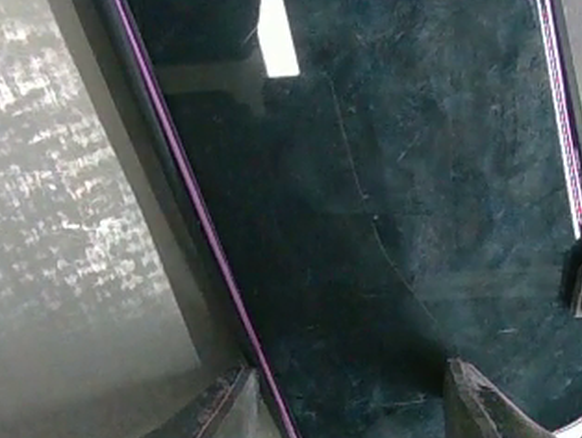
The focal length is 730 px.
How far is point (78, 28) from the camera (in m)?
0.12
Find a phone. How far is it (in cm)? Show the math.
Location: (319, 8)
Edge pixels: (177, 187), (559, 46)
Size in the image = √((559 − 177)² + (187 − 46)²) = 407 px
Physical size ≈ 7.5 cm
Depth = focal length × physical size / size in the image = 730 × 7.5 / 407 = 13.5 cm
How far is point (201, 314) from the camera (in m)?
0.14
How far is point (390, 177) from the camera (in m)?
0.14
